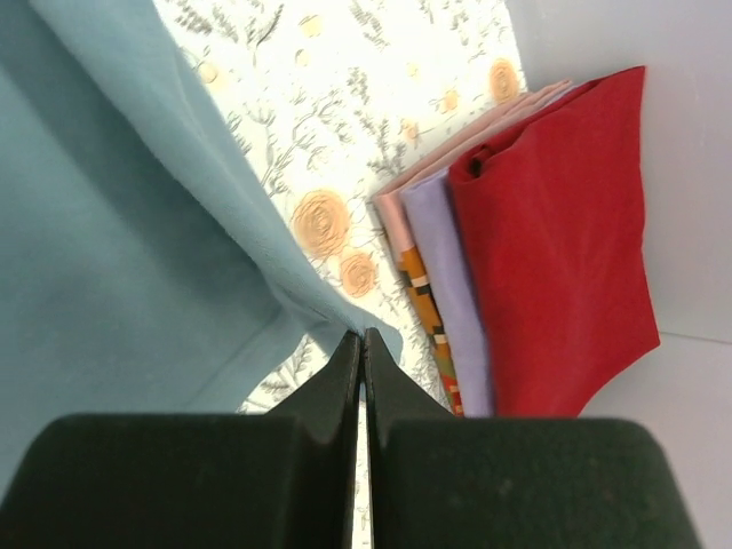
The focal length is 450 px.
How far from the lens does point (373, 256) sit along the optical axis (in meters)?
0.286

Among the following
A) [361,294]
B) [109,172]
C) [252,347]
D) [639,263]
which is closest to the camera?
[109,172]

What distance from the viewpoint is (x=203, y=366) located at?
0.222 m

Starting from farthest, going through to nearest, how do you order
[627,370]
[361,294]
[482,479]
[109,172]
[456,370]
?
[627,370] → [456,370] → [361,294] → [109,172] → [482,479]

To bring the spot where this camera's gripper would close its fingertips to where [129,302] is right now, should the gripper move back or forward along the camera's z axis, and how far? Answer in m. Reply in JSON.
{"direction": "forward", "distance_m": 0.047}

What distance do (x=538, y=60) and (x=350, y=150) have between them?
0.213 meters

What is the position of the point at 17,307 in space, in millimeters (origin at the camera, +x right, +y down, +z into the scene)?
(-135, 11, 172)

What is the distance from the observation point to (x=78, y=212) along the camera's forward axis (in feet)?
0.597

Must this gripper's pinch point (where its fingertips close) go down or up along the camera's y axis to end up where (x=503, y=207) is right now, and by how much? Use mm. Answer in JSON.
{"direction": "up", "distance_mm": 56}

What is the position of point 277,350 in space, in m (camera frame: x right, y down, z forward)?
(-0.049, 0.039, 0.248)

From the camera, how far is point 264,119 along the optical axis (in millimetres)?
232

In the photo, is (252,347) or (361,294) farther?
(361,294)

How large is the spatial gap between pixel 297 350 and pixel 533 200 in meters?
0.158

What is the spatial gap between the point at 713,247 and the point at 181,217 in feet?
1.346

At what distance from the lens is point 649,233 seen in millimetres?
403

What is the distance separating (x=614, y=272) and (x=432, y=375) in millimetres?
174

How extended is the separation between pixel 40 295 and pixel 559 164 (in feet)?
0.963

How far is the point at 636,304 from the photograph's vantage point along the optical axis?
388mm

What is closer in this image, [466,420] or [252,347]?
[466,420]

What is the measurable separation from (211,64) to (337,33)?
0.081 metres

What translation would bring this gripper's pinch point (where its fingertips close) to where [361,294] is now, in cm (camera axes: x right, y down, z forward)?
(-0.1, -1.0, 13.4)

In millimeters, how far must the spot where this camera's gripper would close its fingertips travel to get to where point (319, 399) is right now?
63

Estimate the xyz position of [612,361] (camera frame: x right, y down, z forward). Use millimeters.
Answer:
(211, 71, 383)

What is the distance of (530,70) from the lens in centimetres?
37.2

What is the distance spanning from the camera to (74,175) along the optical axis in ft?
0.591

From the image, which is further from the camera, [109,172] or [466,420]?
[109,172]

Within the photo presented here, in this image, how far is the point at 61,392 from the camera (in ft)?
0.606
